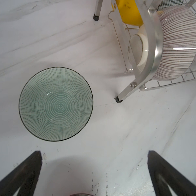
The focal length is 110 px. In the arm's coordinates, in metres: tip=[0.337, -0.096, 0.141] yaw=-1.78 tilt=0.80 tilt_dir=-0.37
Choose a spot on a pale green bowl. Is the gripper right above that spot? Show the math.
Pale green bowl: pixel (56, 103)
Going straight down, the gripper lands at: (82, 144)
Offset right in the picture ≈ -0.055 m
Offset up in the picture ≈ 0.072 m
Picture right, in the arm's axes = (cos(yaw), sin(yaw)) = (cos(-1.78), sin(-1.78)) = (-0.208, -0.978)
Picture up, in the arm's axes = (-sin(yaw), cos(yaw)) = (0.978, -0.208)
Move = offset right · picture right + offset up · picture up = -0.055 · (-0.208, -0.978) + 0.072 · (0.978, -0.208) = (0.082, 0.039) m
Goal = tip + move = (0.337, -0.096) + (0.082, 0.039) = (0.419, -0.057) m
Length of the move = √(0.082² + 0.039²) = 0.091 m
Lined up (within 0.02 m)? 0.091 ≥ 0.02, so no
